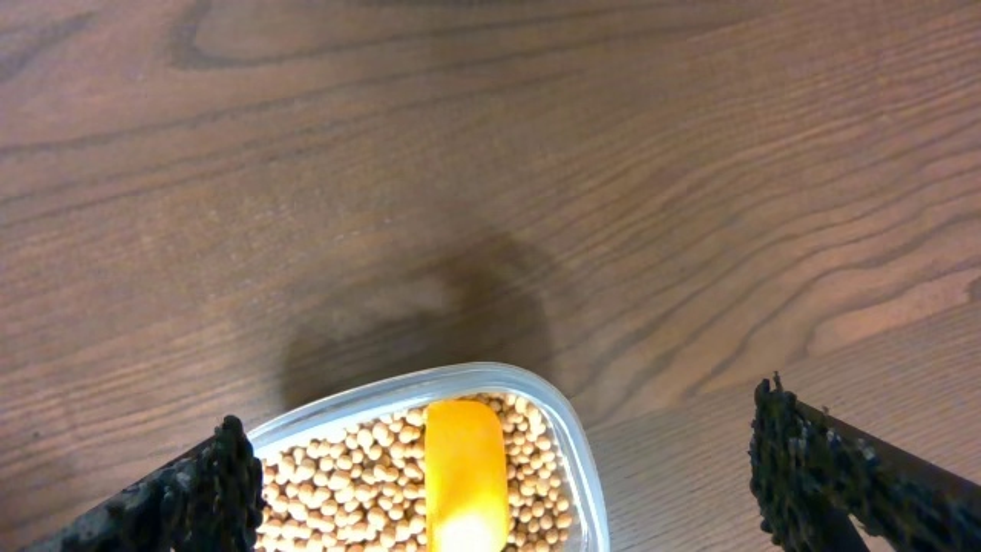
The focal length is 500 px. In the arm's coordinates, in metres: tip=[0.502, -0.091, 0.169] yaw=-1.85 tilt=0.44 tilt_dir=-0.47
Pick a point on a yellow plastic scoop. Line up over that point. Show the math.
Yellow plastic scoop: at (465, 436)
Going straight down, the gripper lands at: (458, 338)
Gap right in the image ≈ 0.000 m
Gap up in the image ≈ -0.029 m
Image right, in the arm's axes = (cos(yaw), sin(yaw)) = (cos(-1.85), sin(-1.85)) = (-0.276, -0.961)
Image up, in the arm's axes = (-sin(yaw), cos(yaw)) = (0.961, -0.276)
Move = gap right · image right + gap up · image up = 0.000 · (-0.276, -0.961) + (-0.029) · (0.961, -0.276) = (-0.028, 0.008) m
New position = tip + move = (0.502, -0.091) + (-0.028, 0.008) = (0.474, -0.083) m
Length of the move = √((-0.028)² + 0.008²) = 0.029 m
Lined up already (within 0.02 m)? 0.029 ≥ 0.02, so no
